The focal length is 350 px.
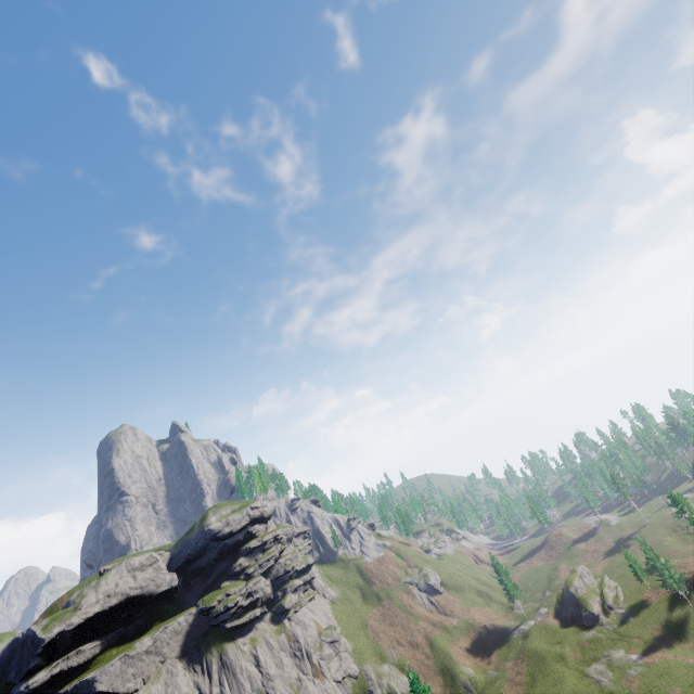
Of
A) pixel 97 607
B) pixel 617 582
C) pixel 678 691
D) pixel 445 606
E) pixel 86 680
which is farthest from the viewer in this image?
pixel 445 606

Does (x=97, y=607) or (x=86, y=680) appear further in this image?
(x=97, y=607)

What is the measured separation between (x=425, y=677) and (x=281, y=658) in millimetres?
26861

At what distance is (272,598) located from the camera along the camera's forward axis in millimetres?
72562

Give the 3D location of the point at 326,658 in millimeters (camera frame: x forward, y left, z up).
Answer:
(64938, 3754, -58342)

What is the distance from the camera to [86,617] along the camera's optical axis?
186 ft

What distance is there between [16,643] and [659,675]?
9464 cm

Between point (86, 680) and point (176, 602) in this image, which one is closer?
point (86, 680)

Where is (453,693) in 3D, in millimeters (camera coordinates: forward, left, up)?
(60812, -18719, -60717)

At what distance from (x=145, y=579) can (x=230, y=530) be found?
1591cm

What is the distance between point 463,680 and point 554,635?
1809 centimetres

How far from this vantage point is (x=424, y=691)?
31.7 meters

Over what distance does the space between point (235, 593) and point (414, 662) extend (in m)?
37.0

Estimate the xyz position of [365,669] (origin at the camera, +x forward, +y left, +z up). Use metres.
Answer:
(65.81, -3.60, -61.19)

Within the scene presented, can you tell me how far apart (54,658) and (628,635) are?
89905mm

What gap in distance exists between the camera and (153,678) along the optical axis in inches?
2206

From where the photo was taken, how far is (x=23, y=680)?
51.6 metres

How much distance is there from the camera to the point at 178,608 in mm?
68562

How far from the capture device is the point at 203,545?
7050 centimetres

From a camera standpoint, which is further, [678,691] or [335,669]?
[335,669]

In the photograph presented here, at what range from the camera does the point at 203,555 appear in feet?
233

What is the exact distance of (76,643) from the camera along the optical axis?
56.2 metres

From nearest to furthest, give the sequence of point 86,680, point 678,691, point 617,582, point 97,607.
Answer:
point 678,691
point 86,680
point 97,607
point 617,582
